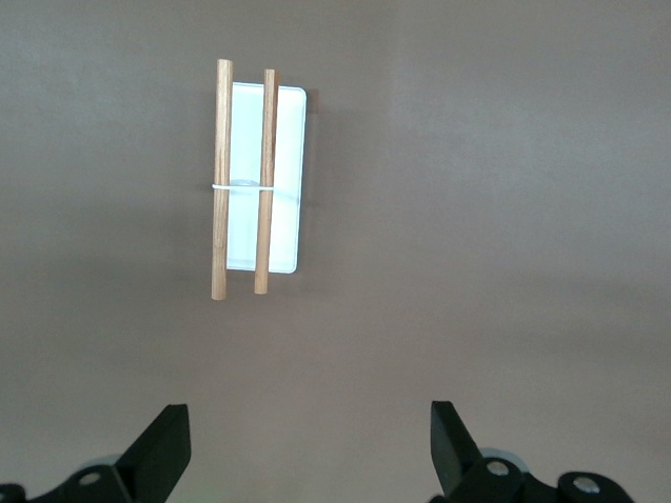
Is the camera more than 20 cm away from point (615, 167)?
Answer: Yes.
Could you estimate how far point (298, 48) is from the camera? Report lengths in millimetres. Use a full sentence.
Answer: Point (298, 48) lies at roughly 507 mm from the camera.
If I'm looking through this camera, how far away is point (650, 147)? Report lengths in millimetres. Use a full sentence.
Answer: The z-distance from the camera to point (650, 147) is 535 mm.
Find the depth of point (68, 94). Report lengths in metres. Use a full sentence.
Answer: The depth of point (68, 94) is 0.514 m.
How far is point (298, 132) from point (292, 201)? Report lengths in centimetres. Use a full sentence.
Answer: The actual distance between point (298, 132) and point (292, 201) is close to 8.9 cm.
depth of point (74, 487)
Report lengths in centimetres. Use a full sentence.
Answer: Along the camera's viewing axis, point (74, 487) is 9.9 cm out.
